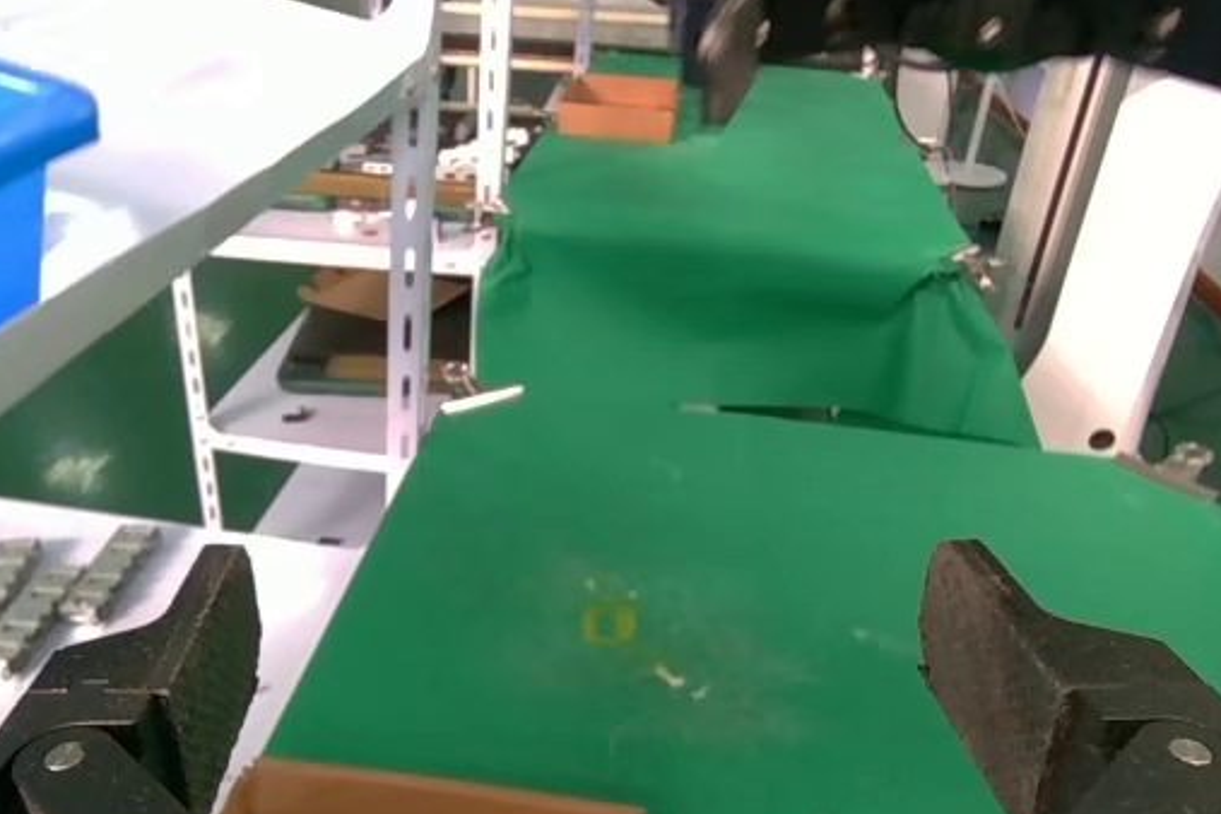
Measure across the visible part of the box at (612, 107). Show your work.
Real size: about 18.4 cm
Opposite edges: (560, 105), (675, 111)
Size in the image = sqrt((675 - 560)^2 + (111 - 105)^2) = 115 px
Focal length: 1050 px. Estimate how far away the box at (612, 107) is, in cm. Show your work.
Depth = focal length * real size / size in the image = 1050 * 18.4 / 115 = 168.0 cm
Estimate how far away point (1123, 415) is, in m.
1.939
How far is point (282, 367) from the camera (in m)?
1.939
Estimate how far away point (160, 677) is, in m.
0.121
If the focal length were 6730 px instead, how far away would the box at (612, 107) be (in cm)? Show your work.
Depth = focal length * real size / size in the image = 6730 * 18.4 / 115 = 1076.8 cm
